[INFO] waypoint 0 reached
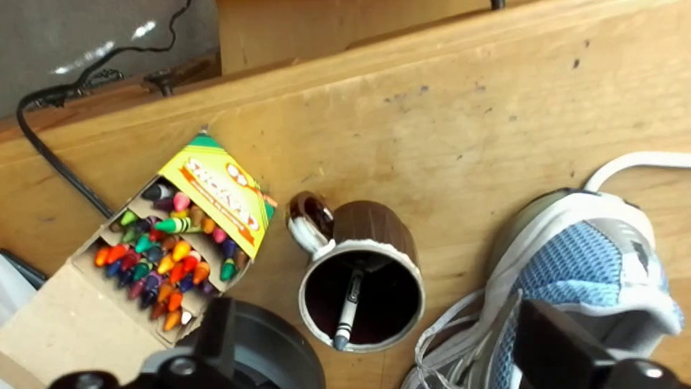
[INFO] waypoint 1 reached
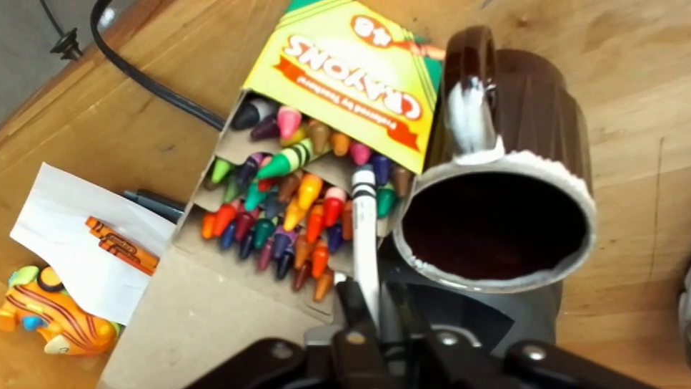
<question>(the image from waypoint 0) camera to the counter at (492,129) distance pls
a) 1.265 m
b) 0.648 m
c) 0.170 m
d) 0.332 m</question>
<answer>d) 0.332 m</answer>
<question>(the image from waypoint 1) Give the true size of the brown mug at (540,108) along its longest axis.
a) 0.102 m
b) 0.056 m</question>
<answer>a) 0.102 m</answer>
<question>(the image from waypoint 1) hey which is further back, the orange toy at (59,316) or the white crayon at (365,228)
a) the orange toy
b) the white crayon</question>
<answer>a) the orange toy</answer>
